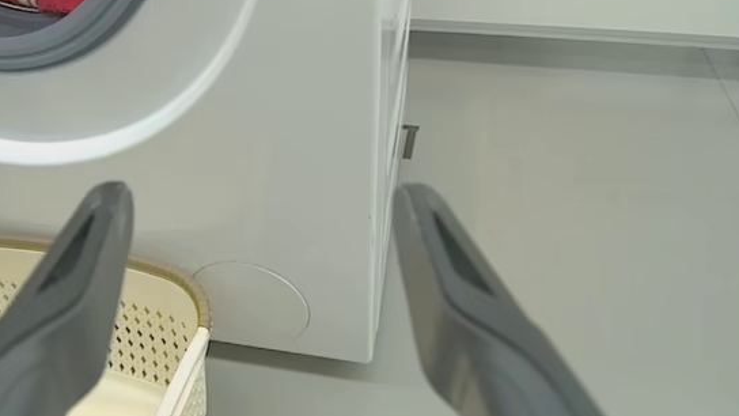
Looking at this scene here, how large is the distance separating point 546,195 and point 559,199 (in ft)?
0.05

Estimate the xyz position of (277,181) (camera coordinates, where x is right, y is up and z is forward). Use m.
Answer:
(-0.068, 0.020, 0.481)

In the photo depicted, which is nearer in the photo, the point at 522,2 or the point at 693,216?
the point at 693,216

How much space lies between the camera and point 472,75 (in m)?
1.11

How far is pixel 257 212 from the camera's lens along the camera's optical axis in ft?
1.64

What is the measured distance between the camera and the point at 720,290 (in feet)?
2.44

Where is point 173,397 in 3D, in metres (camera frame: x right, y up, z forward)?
(-0.123, -0.119, 0.402)

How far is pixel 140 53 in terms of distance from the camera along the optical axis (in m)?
0.44

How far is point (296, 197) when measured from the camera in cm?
49.0

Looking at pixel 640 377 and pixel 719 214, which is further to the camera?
pixel 719 214

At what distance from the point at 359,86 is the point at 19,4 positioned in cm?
29.9

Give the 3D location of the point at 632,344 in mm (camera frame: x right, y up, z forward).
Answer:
(240, -127, 680)

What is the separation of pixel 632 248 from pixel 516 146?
0.711 feet

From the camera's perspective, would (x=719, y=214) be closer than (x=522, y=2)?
Yes

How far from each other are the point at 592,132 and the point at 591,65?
207 mm

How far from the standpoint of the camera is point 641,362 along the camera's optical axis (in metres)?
0.67

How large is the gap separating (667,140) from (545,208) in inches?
9.37

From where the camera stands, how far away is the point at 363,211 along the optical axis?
0.49 metres

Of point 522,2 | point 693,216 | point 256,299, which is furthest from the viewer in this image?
point 522,2

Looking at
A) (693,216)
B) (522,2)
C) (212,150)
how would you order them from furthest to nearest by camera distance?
(522,2), (693,216), (212,150)

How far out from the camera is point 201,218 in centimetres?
50.8

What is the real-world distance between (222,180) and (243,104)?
0.231ft

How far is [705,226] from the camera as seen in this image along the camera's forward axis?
0.82 m
